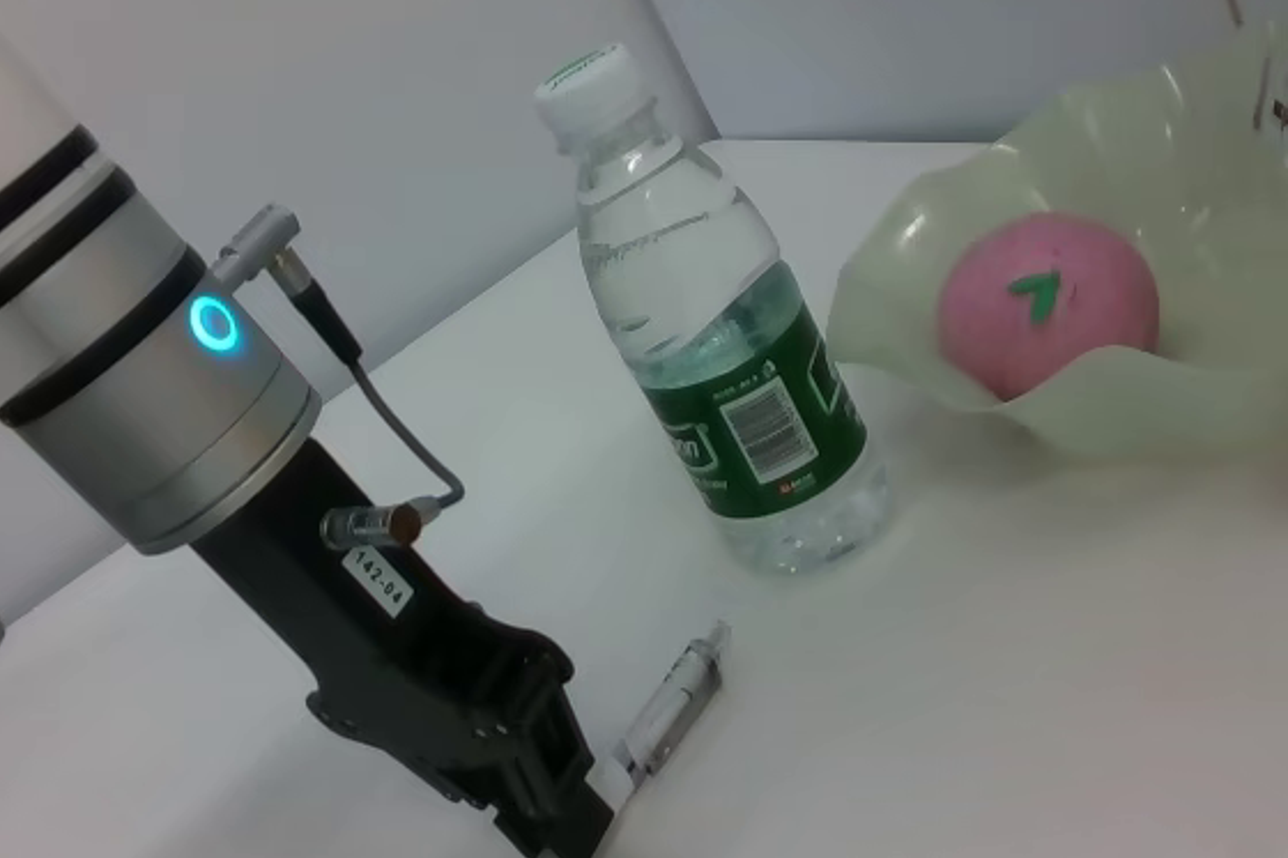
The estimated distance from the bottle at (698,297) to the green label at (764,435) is 1.9 inches.
